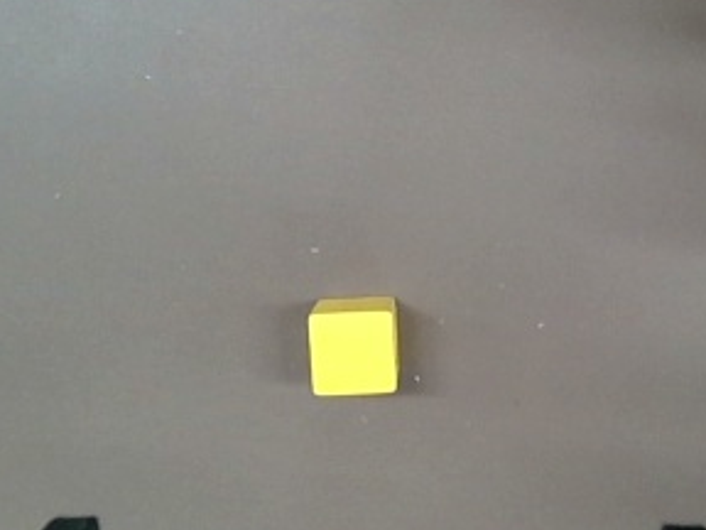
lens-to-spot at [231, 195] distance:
0.612 m.
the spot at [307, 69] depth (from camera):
0.595 m.
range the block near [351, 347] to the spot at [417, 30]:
0.199 m.
